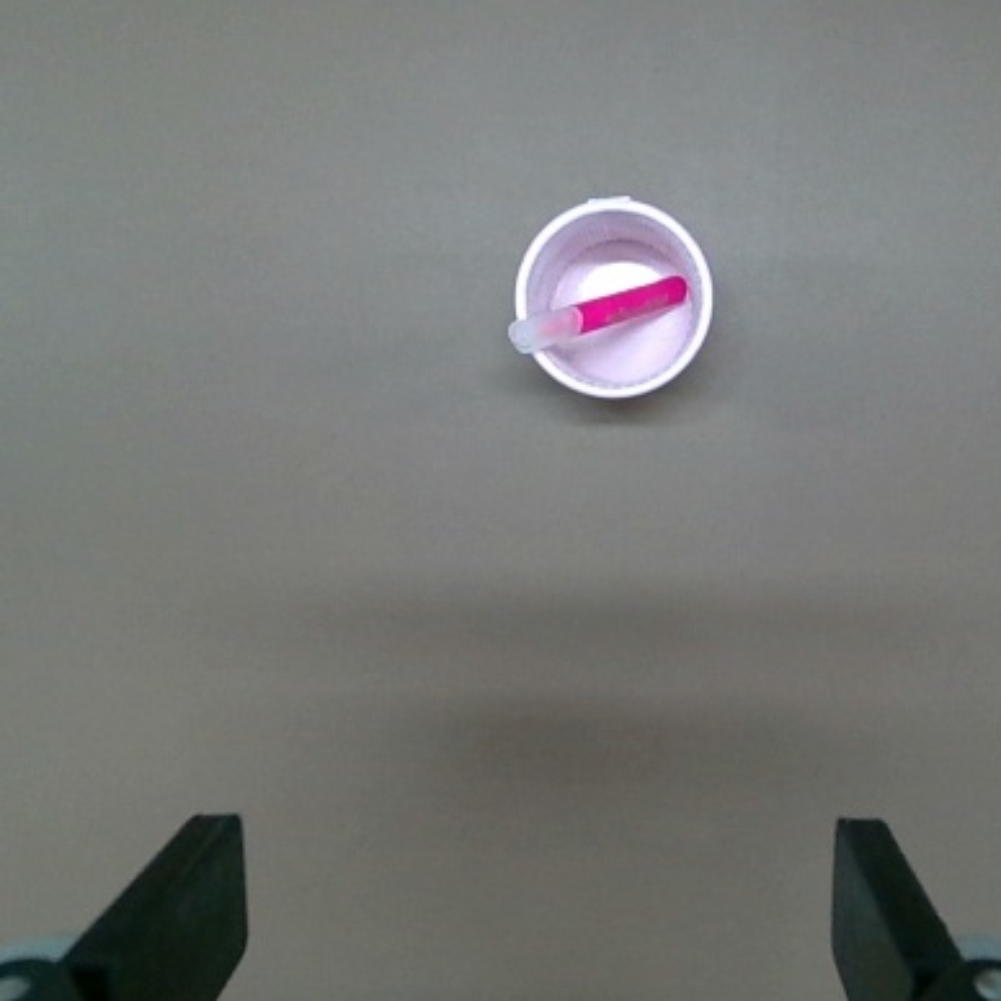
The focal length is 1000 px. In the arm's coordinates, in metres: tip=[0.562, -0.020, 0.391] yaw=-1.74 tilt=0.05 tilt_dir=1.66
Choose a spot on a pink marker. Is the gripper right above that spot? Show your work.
Pink marker: at (561, 323)
Going straight down, the gripper lands at: (620, 503)
Offset right in the image ≈ -0.023 m
Offset up in the image ≈ 0.097 m
Image right, in the arm's axes = (cos(yaw), sin(yaw)) = (cos(-1.74), sin(-1.74)) = (-0.168, -0.986)
Image up, in the arm's axes = (-sin(yaw), cos(yaw)) = (0.986, -0.168)
Move = offset right × image right + offset up × image up = -0.023 × (-0.168, -0.986) + 0.097 × (0.986, -0.168) = (0.100, 0.006) m
Goal = tip + move = (0.562, -0.020) + (0.100, 0.006) = (0.662, -0.014) m
Length of the move = √(0.100² + 0.006²) = 0.100 m
Lined up (within 0.02 m)? 0.100 ≥ 0.02, so no
